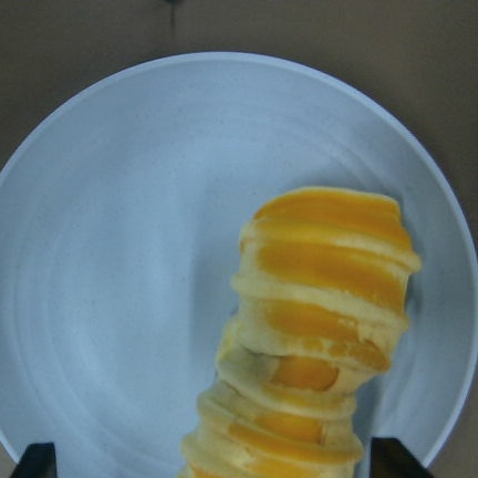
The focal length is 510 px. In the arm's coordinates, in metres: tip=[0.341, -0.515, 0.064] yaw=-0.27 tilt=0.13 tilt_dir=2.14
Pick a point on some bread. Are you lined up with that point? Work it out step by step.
Bread: pixel (319, 333)
Where the gripper would land: (210, 441)
Error right in the picture: about 0.036 m
Error up in the picture: about 0.036 m
Picture right, in the arm's axes = (cos(yaw), sin(yaw)) = (cos(-0.27), sin(-0.27)) = (0.964, -0.267)
Picture up, in the arm's axes = (-sin(yaw), cos(yaw)) = (0.267, 0.964)
Move = error right * picture right + error up * picture up = 0.036 * (0.964, -0.267) + 0.036 * (0.267, 0.964) = (0.044, 0.025) m
Goal = tip + move = (0.341, -0.515) + (0.044, 0.025) = (0.385, -0.490) m
Distance to move = sqrt(0.044^2 + 0.025^2) = 0.051 m
Lined up (within 0.02 m)? 0.051 >= 0.02, so no
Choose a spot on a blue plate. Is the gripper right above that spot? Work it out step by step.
Blue plate: pixel (104, 288)
Where the gripper would land: (210, 441)
Error right in the picture: about -0.047 m
Error up in the picture: about 0.048 m
Picture right, in the arm's axes = (cos(yaw), sin(yaw)) = (cos(-0.27), sin(-0.27)) = (0.964, -0.267)
Picture up, in the arm's axes = (-sin(yaw), cos(yaw)) = (0.267, 0.964)
Move = error right * picture right + error up * picture up = -0.047 * (0.964, -0.267) + 0.048 * (0.267, 0.964) = (-0.032, 0.059) m
Goal = tip + move = (0.341, -0.515) + (-0.032, 0.059) = (0.309, -0.456) m
Distance to move = sqrt((-0.032)^2 + 0.059^2) = 0.067 m
Lined up (within 0.02 m)? 0.067 >= 0.02, so no
